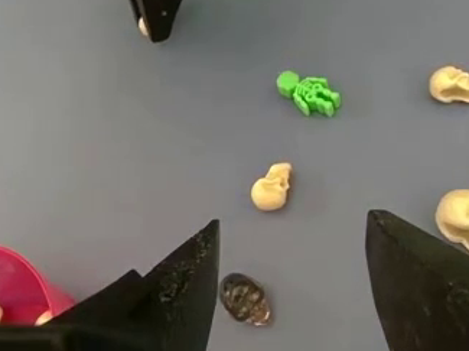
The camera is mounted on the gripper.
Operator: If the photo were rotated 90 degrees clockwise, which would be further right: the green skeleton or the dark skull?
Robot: the green skeleton
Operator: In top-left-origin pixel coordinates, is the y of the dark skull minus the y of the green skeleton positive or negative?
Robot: positive
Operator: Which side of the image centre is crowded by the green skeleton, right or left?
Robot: right
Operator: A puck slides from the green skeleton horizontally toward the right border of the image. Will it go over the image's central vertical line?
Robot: no
